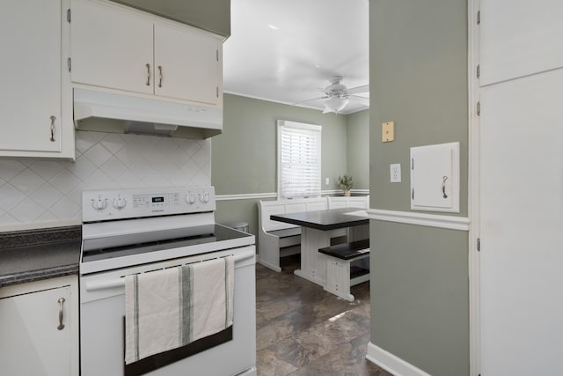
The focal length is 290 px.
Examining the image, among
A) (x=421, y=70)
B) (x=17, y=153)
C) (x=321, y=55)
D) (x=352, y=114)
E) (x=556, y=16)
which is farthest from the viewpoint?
(x=352, y=114)

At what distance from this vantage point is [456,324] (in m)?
1.56

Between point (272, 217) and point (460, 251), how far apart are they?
240 cm

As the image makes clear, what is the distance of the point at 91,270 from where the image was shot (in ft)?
4.05

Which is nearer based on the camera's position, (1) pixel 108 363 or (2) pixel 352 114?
(1) pixel 108 363

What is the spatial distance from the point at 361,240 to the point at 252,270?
2.33m

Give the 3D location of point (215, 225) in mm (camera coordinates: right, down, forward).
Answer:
(-484, 280, 2117)

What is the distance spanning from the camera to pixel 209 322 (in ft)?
5.00

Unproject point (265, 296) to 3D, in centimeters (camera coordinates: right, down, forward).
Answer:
(-18, 120, 318)

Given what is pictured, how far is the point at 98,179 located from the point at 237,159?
8.96ft

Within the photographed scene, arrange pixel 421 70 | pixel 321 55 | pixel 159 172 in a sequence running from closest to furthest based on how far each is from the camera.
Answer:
pixel 421 70 → pixel 159 172 → pixel 321 55

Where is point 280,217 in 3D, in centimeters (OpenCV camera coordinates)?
(-2, 36, 358)

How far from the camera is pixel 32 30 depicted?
1.43m

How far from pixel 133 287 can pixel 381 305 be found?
1559 millimetres

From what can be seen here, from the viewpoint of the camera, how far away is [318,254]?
353 centimetres

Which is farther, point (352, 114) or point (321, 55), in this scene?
point (352, 114)

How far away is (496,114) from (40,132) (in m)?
2.25

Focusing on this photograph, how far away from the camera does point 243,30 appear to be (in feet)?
8.46

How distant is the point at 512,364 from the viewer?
137cm

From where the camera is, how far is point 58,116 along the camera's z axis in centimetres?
148

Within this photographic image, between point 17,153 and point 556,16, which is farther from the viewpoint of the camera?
point 17,153

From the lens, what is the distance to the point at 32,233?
163 cm

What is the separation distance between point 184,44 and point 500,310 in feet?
7.63
